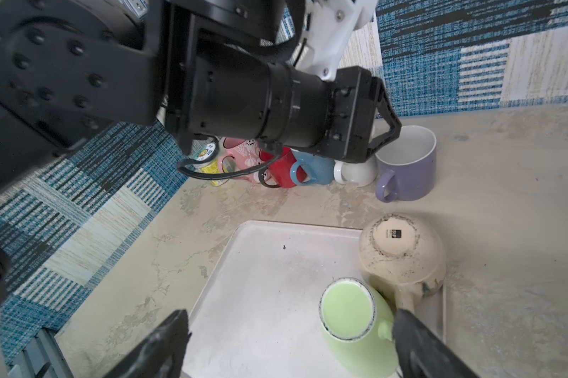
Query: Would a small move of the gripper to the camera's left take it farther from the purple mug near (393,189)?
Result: yes
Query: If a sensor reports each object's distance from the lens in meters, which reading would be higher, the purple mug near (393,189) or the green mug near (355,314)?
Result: the purple mug
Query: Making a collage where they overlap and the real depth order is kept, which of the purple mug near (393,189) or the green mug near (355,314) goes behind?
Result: the purple mug
